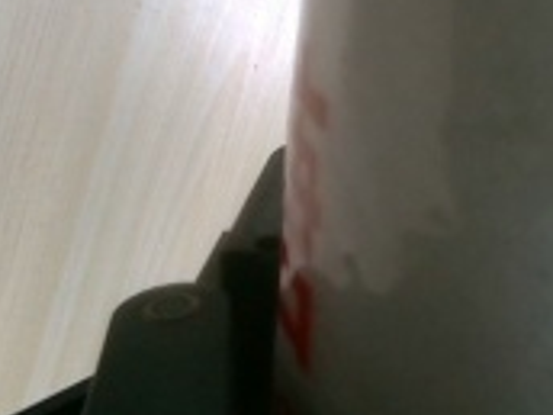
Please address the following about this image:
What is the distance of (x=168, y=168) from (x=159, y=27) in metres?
0.06

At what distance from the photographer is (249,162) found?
0.32 meters

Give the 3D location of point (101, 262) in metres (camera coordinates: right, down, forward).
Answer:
(-0.058, 0.018, 0.258)

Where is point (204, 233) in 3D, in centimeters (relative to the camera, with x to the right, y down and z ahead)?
(-2.8, 1.0, 30.5)

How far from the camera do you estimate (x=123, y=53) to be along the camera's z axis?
232 millimetres

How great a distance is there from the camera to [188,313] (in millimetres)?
81

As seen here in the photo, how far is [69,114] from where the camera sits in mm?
223

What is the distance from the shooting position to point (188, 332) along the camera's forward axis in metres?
0.08

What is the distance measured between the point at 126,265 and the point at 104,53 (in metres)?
0.08

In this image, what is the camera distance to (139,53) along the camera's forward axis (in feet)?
0.78

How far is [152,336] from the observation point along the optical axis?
0.08 metres

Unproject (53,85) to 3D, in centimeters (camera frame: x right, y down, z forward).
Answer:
(-6.3, -3.6, 21.4)

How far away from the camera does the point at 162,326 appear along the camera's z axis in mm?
79

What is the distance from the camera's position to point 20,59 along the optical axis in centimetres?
20.2
